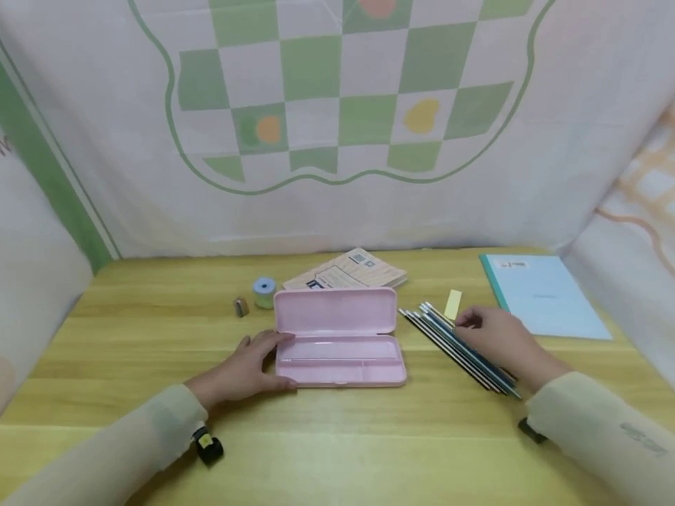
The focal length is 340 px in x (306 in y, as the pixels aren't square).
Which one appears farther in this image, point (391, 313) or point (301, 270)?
point (301, 270)

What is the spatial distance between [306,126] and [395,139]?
14.9 cm

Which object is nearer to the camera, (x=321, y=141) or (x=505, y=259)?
(x=321, y=141)

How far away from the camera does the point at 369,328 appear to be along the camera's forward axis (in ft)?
1.926

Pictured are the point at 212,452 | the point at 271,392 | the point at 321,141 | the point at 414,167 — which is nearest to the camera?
the point at 212,452

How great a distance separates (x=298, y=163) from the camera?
0.588 m

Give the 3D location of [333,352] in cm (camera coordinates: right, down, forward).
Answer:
(-0.7, 18.4, 56.2)

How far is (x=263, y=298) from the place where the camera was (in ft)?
2.167

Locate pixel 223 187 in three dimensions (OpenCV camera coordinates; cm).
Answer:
(-21.4, -13.7, 60.8)

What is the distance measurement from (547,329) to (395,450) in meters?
0.347

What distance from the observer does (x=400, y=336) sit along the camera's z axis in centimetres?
61.2

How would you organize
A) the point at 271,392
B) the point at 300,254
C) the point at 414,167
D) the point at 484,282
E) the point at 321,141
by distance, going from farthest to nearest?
1. the point at 300,254
2. the point at 484,282
3. the point at 414,167
4. the point at 321,141
5. the point at 271,392

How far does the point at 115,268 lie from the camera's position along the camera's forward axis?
0.713m

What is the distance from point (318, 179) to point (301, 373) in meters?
0.378

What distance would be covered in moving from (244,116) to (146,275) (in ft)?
1.484

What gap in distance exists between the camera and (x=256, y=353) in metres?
0.499

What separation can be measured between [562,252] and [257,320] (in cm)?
64.2

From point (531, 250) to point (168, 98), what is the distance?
76.0 centimetres

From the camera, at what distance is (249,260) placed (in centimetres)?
77.2

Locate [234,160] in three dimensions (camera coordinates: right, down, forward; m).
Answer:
(-0.178, -0.181, 0.566)

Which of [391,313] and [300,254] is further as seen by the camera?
[300,254]

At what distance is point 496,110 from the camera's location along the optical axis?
56.4cm

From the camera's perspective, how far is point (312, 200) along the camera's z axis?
667mm
